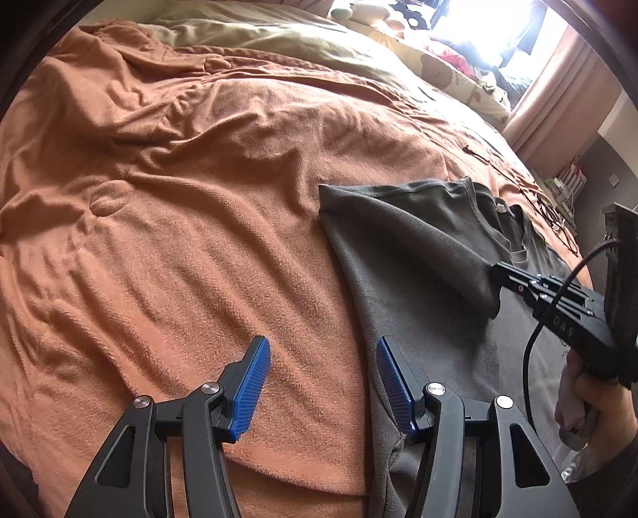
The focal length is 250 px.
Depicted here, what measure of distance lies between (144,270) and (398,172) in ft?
0.91

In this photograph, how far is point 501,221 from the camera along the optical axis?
0.29 metres

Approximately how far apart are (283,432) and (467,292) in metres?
0.18

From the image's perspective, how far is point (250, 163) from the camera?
0.21m

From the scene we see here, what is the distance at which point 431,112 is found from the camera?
0.49m

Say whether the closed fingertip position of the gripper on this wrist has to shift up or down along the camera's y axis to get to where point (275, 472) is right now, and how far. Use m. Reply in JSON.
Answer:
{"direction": "down", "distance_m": 0.069}

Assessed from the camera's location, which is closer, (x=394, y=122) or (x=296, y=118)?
(x=296, y=118)

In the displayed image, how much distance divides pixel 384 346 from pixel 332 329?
6.2 cm

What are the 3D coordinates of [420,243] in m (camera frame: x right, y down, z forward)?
(0.082, -0.028, 0.190)

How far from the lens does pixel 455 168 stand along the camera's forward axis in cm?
30.4

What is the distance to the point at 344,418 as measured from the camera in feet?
0.44

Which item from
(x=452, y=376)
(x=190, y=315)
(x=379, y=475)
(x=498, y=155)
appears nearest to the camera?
(x=379, y=475)

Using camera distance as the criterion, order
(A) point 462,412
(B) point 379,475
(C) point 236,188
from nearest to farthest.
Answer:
(A) point 462,412
(B) point 379,475
(C) point 236,188

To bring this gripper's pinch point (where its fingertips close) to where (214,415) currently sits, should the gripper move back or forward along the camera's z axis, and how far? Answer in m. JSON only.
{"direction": "back", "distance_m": 0.064}

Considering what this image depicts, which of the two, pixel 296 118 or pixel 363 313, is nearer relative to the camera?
pixel 363 313

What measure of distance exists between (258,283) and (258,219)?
0.06 metres

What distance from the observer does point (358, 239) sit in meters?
0.20

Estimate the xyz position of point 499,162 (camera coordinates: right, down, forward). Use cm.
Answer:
(48.3, -31.0, 48.3)

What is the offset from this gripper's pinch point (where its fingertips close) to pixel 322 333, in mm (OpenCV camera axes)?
(2, 2, 30)

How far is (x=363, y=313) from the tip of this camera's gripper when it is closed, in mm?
51

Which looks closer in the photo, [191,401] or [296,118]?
[191,401]

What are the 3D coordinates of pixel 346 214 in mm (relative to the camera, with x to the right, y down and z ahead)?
(23, -54, 208)

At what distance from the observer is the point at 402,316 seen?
179 millimetres

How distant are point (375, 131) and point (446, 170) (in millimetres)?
116

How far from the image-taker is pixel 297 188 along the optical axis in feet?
0.70

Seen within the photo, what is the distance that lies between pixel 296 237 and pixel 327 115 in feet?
0.56

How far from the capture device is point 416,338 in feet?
0.57
